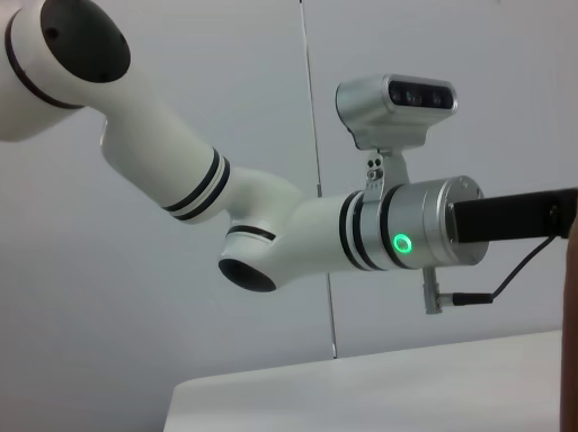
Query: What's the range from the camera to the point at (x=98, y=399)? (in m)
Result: Approx. 0.822 metres.
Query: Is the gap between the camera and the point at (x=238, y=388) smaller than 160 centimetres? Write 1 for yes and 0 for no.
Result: 1
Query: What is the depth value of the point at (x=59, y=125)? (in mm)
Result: Approx. 805 millimetres.
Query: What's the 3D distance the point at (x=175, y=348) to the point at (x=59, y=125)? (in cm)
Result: Approx. 29.5 centimetres.
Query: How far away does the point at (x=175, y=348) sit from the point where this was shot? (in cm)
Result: Approx. 82.4 centimetres.
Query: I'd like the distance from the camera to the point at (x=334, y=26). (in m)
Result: Approx. 0.818 metres.
